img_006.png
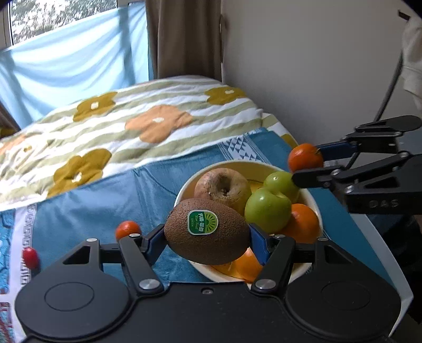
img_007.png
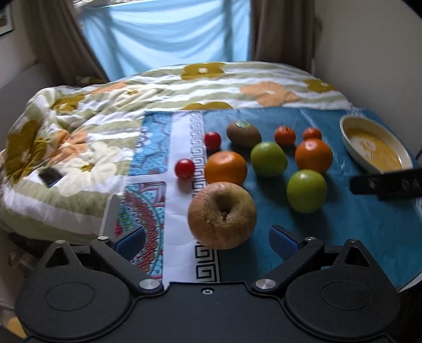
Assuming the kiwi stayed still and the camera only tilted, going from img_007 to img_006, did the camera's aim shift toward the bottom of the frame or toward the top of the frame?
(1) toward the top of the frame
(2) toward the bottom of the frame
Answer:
(1) toward the top of the frame
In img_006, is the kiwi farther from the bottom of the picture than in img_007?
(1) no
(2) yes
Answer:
(1) no
